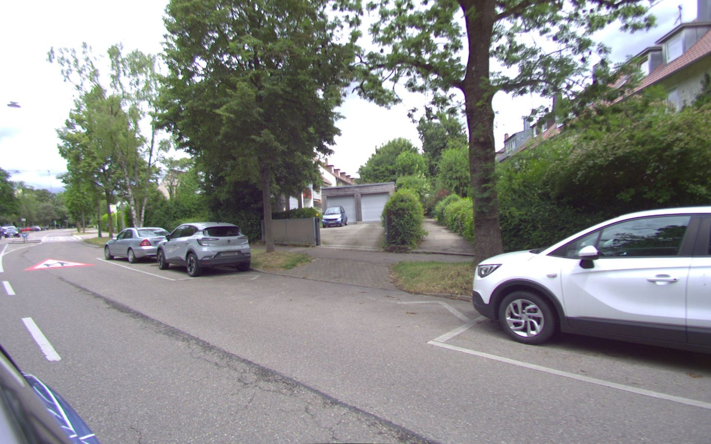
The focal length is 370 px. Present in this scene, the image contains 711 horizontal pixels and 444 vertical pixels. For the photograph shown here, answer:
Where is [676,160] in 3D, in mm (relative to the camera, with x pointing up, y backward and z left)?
(1291, -8081, -7136)

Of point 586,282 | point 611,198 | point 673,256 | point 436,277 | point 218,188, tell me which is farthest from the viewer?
point 218,188

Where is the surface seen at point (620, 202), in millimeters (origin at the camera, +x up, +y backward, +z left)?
(470, -9841, -7191)

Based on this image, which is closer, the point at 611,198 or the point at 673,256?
the point at 673,256

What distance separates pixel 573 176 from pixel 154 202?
38383 mm

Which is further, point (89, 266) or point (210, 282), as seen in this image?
point (89, 266)

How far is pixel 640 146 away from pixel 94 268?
57.6 feet

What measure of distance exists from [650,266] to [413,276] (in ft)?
17.9

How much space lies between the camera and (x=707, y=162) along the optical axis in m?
8.11

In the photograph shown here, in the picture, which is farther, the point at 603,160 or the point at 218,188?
the point at 218,188

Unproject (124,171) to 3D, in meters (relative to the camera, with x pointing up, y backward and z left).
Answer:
(4.15, -31.90, 19.48)

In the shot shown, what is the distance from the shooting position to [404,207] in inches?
566

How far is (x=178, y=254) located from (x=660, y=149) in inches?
510

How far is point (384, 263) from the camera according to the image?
38.0 ft

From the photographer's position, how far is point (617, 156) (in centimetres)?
861

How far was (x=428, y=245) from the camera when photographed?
15568 mm

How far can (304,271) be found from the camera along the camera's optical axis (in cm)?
1145

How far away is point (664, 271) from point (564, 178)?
7.46 m

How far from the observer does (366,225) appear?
3011 cm

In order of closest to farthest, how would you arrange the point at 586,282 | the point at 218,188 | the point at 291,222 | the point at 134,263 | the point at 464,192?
the point at 586,282 < the point at 134,263 < the point at 291,222 < the point at 218,188 < the point at 464,192

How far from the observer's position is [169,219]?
104 feet

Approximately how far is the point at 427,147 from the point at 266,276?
170 ft

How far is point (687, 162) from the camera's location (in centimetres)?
861
